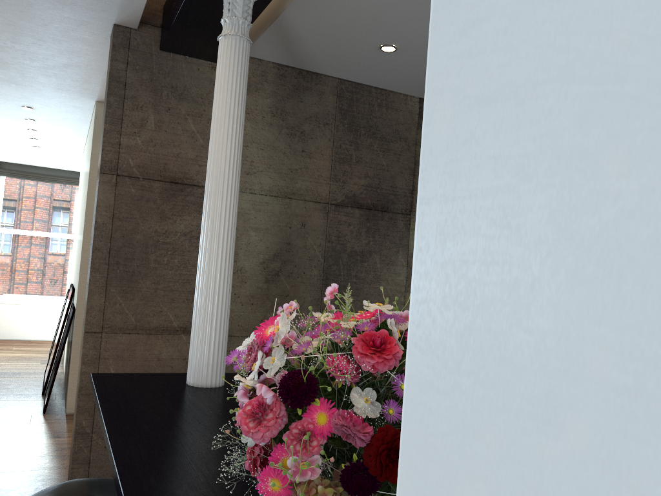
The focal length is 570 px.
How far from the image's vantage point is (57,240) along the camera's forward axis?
10.2 meters

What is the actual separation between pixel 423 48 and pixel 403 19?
16.9 inches

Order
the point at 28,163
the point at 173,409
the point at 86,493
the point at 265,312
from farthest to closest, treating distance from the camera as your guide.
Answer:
the point at 28,163 > the point at 265,312 > the point at 173,409 > the point at 86,493

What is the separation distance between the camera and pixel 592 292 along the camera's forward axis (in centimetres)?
23

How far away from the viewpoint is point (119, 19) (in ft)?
11.8

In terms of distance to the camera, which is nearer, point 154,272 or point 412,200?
point 154,272

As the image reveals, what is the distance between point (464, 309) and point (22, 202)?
1114cm

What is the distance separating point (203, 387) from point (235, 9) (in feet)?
5.90

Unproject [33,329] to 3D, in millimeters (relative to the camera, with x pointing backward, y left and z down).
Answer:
(-9706, 5040, 1374)

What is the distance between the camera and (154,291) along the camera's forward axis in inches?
148

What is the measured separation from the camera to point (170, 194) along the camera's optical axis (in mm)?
3812

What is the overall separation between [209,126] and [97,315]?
1.45m

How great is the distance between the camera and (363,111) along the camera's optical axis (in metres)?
4.44

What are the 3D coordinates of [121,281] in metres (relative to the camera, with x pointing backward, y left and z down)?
(-3.68, 1.34, 0.21)

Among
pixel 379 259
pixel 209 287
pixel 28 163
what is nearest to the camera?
pixel 209 287

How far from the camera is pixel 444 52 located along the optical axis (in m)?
0.34

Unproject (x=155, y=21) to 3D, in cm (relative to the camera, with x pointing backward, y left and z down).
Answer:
(-378, 116, -149)

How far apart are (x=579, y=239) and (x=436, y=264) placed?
0.10 meters

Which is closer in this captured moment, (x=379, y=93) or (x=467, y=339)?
(x=467, y=339)

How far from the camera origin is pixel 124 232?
3.69m

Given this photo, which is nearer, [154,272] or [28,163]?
[154,272]

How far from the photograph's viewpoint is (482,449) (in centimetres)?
28

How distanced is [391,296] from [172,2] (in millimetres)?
2594
